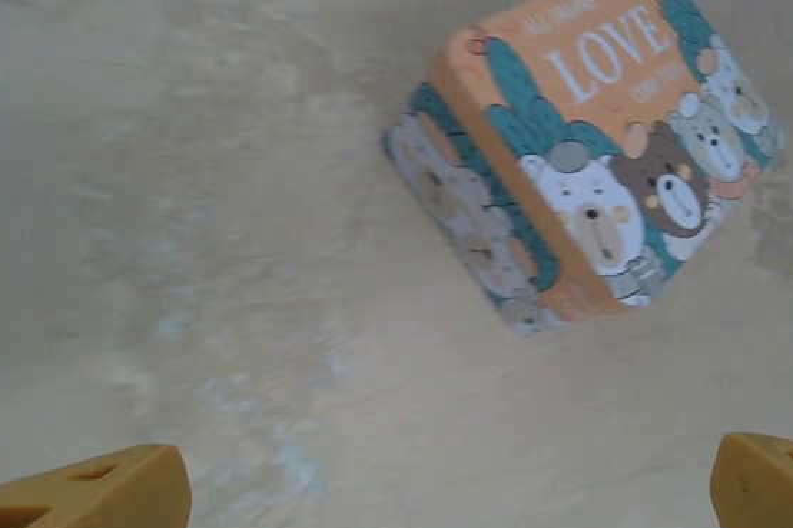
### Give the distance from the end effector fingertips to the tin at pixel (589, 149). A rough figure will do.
About 17 centimeters.

